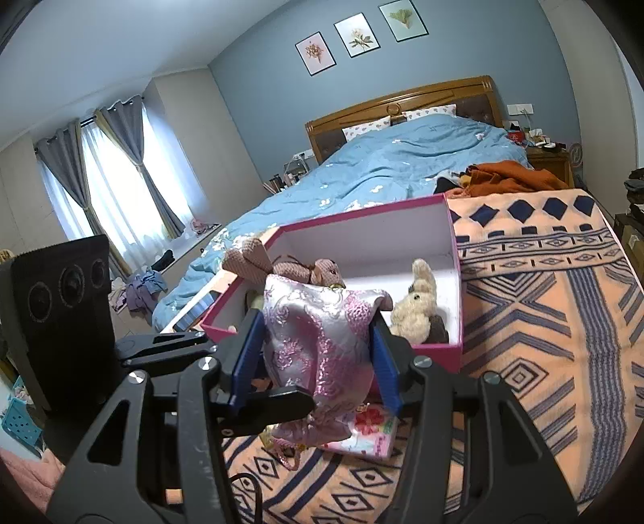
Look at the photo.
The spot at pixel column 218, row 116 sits 2.45 m from the camera.
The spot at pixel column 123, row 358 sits 0.12 m from the camera.
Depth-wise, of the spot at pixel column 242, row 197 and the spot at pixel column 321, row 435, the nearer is the spot at pixel column 321, row 435.
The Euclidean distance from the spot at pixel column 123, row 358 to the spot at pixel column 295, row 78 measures 2.58 m.
